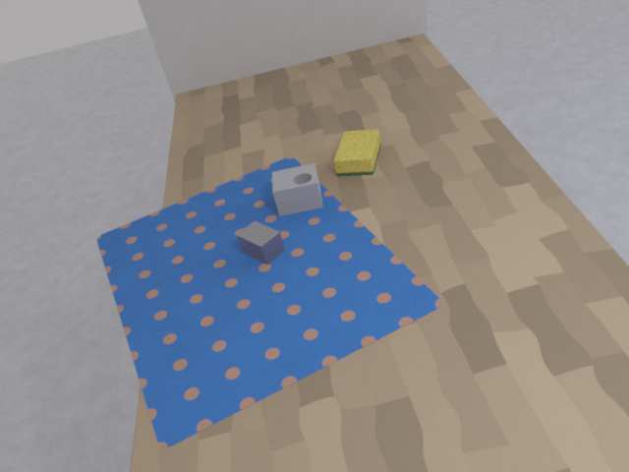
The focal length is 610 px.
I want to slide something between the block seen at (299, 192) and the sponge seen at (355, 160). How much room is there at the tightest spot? 1.7 inches.
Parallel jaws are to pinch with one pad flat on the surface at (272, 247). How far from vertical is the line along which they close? 90°.
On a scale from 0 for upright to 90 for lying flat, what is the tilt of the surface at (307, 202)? 0°.
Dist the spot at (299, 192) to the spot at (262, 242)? 5.3 inches.
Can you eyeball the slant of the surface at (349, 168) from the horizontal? 89°.
